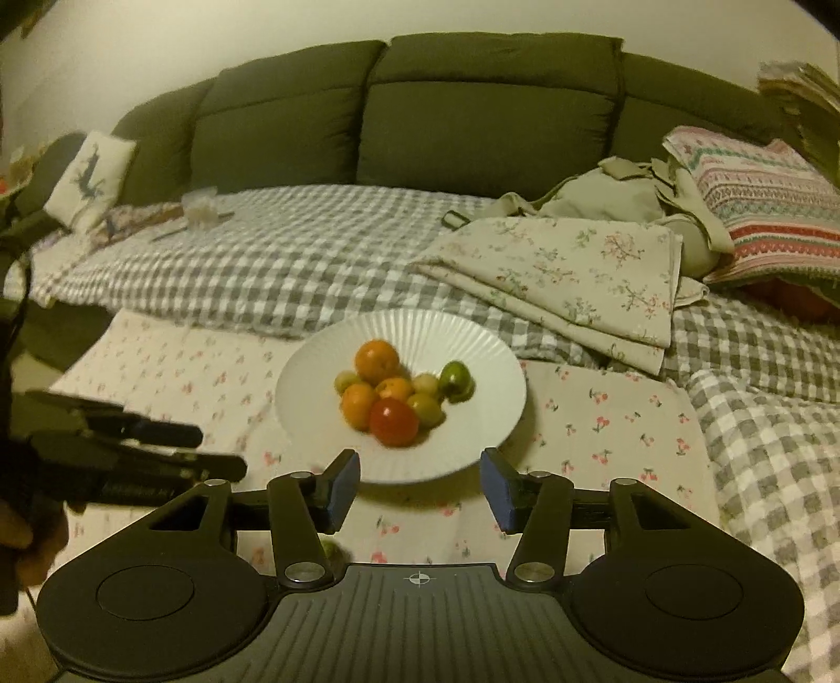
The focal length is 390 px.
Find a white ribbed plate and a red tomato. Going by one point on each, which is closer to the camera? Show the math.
White ribbed plate: pixel (472, 362), depth ≈ 36.3 cm
Red tomato: pixel (394, 420), depth ≈ 29.3 cm
Comparison: 29.3 < 36.3
Closer: red tomato
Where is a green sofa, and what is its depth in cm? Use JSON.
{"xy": [472, 115], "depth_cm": 71.3}
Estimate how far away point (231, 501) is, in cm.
8.0
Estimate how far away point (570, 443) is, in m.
0.31
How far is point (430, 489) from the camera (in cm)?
28.6
